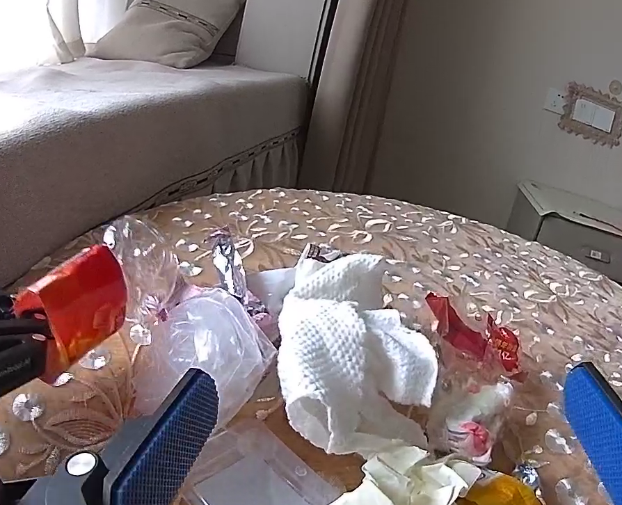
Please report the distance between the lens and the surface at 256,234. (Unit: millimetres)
Approx. 460 millimetres
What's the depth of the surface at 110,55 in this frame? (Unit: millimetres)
Approx. 1011 millimetres
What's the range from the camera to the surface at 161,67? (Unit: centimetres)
Approx. 87.1 centimetres
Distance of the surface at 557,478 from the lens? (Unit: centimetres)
Approx. 21.1 centimetres
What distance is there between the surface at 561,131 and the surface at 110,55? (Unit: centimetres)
Approx. 151.4 centimetres
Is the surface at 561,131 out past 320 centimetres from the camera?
Nope
